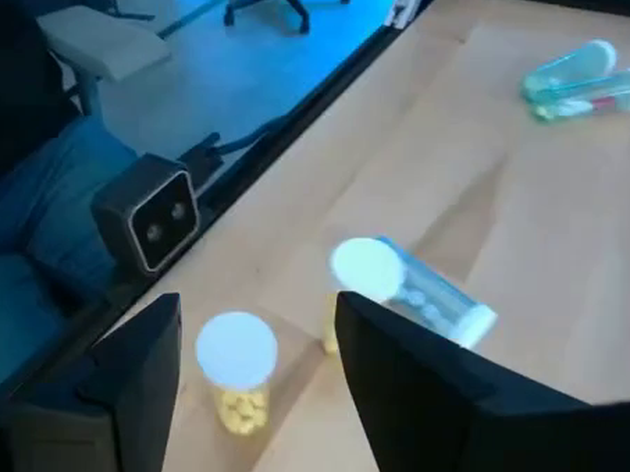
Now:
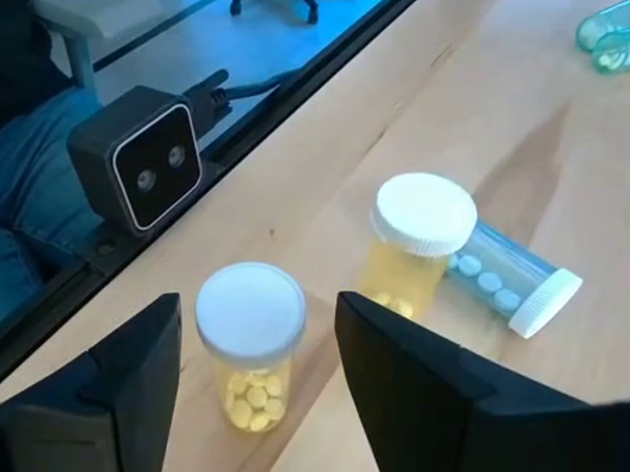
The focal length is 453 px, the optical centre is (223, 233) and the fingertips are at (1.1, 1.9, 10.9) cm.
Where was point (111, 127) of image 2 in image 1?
[128, 193]
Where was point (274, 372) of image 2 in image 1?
[258, 388]
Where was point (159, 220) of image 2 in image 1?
[164, 262]
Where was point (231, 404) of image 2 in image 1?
[225, 413]
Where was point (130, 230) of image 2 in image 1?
[140, 271]
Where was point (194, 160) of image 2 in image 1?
[192, 212]
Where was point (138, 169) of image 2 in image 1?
[148, 223]
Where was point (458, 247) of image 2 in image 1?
[394, 291]
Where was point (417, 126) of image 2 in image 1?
[381, 171]
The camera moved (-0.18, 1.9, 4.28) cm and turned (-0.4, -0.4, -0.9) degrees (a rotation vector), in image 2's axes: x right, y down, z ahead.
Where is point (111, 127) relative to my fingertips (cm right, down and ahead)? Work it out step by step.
In image 1: (128, 193)
Lens distortion: small
With the camera's turn undone = (128, 193) rotated by (0.4, 0.4, 0.9) degrees = (132, 188)
Shift in y = 188 - 127 = 61 px
Pixels from centre = 188 - 233 = -45 px
Depth = (focal length * move down - pixels from centre * move ahead) / shift = (453 * 1.9 - (-45) * 4.28) / 61 = (860.7 - (-192.6)) / 61 = 1053.3 / 61 = 17.3 cm
Right of the camera = (x - centre x) * depth / focal length = (111 - 223) * 17.3 / 453 = -4.3 cm
Down from the camera = (y - centre y) * depth / focal length = (127 - 233) * 17.3 / 453 = -4.0 cm
From the fingertips = (right, down, depth) - fingertips = (-4.3, -4.0, 17.3) - (1.1, 1.9, 10.9) = (-5.4, -5.9, 6.4) cm
If I closed now, would that point be between the fingertips? no
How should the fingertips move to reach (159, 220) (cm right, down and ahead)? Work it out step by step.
In image 1: (164, 262)
Lens distortion: small
With the camera's turn undone = (164, 262) rotated by (0.4, 0.4, 0.9) degrees = (167, 258)
Shift in y = 258 - 220 = 38 px
Pixels from centre = 258 - 233 = 25 px
Depth = (focal length * move down - pixels from centre * move ahead) / shift = (453 * 1.9 - 25 * 4.28) / 38 = (860.7 - 107) / 38 = 753.7 / 38 = 19.8 cm
Right of the camera = (x - centre x) * depth / focal length = (159 - 223) * 19.8 / 453 = -2.8 cm
Down from the camera = (y - centre y) * depth / focal length = (220 - 233) * 19.8 / 453 = -0.6 cm
From the fingertips = (right, down, depth) - fingertips = (-2.8, -0.6, 19.8) - (1.1, 1.9, 10.9) = (-3.9, -2.5, 8.9) cm
If I closed now, would that point be between the fingertips? no
